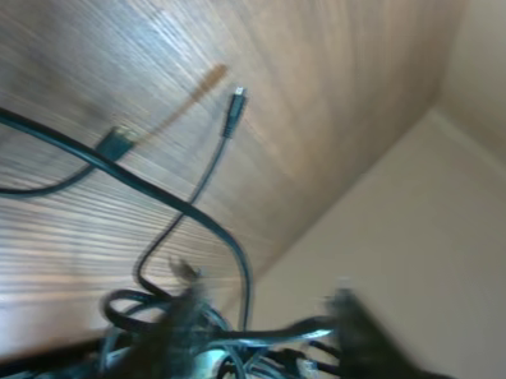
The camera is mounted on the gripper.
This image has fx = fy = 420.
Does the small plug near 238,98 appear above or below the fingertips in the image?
above
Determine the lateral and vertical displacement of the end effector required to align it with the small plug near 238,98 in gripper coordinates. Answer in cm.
left 3.3 cm / down 4.6 cm
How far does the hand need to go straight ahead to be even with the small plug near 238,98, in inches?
around 11.7 in
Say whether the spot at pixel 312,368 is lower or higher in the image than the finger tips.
lower
